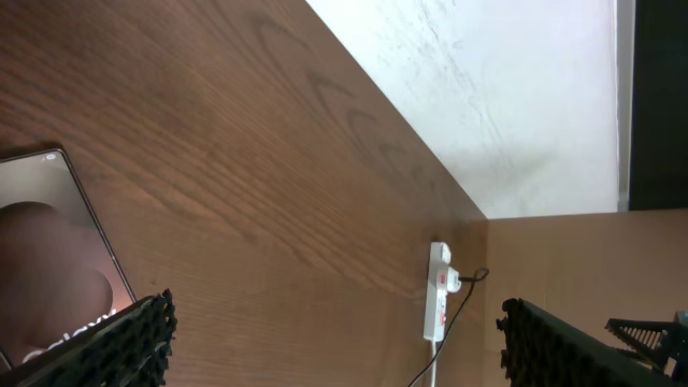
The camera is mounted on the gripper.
- pixel column 260, row 75 depth from viewpoint (m): 0.422
- distance camera to pixel column 464, row 242 (m): 0.978
- Euclidean pixel column 126, row 301–pixel column 667, row 160 (m): 1.016
- nearer to lens (pixel column 445, row 225 / pixel column 106, row 63): pixel column 106, row 63
